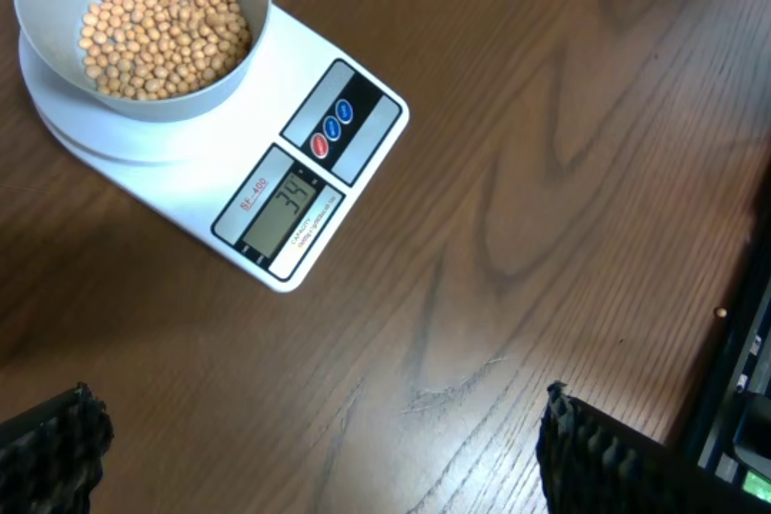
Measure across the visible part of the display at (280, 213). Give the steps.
Real span ≈ 5.0 cm
Endpoints: (256, 248), (303, 182)
Span in pixels = √((303 - 256)² + (248 - 182)²) = 81 px
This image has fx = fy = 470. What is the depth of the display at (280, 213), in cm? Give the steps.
Distance = focal length × real span / span in pixels = 470 × 5.0 / 81 = 29.0 cm
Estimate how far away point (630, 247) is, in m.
0.33
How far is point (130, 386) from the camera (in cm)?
26.8
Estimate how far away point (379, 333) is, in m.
0.29
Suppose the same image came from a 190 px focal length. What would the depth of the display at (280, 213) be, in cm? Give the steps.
Distance = focal length × real span / span in pixels = 190 × 5.0 / 81 = 11.7 cm
